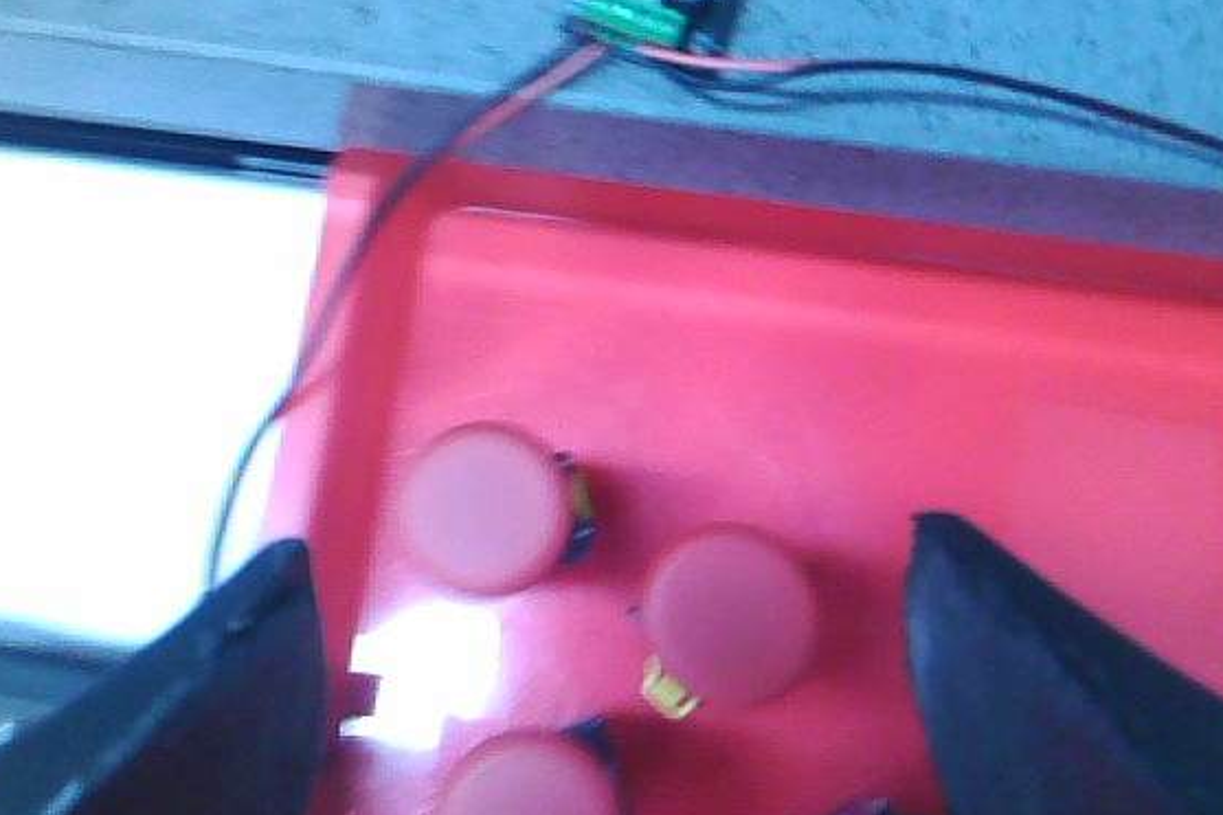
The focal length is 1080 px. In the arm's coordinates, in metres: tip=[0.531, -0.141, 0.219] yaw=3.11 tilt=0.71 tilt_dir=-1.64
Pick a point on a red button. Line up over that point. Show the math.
Red button: pixel (528, 800)
Where the gripper would land: (607, 677)
Gap right in the image ≈ -0.017 m
Gap up in the image ≈ -0.025 m
Image right, in the arm's axes = (cos(yaw), sin(yaw)) = (cos(3.11), sin(3.11)) = (-1.000, 0.032)
Image up, in the arm's axes = (-sin(yaw), cos(yaw)) = (-0.032, -1.000)
Move = gap right × image right + gap up × image up = -0.017 × (-1.000, 0.032) + (-0.025) × (-0.032, -1.000) = (0.018, 0.024) m
Target = tip + move = (0.531, -0.141) + (0.018, 0.024) = (0.549, -0.117) m
Length of the move = √(0.018² + 0.024²) = 0.030 m
Already lined up (within 0.02 m)? 0.030 ≥ 0.02, so no
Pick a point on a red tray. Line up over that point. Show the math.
Red tray: pixel (815, 374)
Where the gripper would land: (607, 677)
Gap right in the image ≈ 0.062 m
Gap up in the image ≈ 0.082 m
Image right, in the arm's axes = (cos(yaw), sin(yaw)) = (cos(3.11), sin(3.11)) = (-1.000, 0.032)
Image up, in the arm's axes = (-sin(yaw), cos(yaw)) = (-0.032, -1.000)
Move = gap right × image right + gap up × image up = 0.062 × (-1.000, 0.032) + 0.082 × (-0.032, -1.000) = (-0.065, -0.080) m
Target = tip + move = (0.531, -0.141) + (-0.065, -0.080) = (0.466, -0.221) m
Length of the move = √((-0.065)² + (-0.080)²) = 0.103 m
Already lined up (within 0.02 m)? 0.103 ≥ 0.02, so no
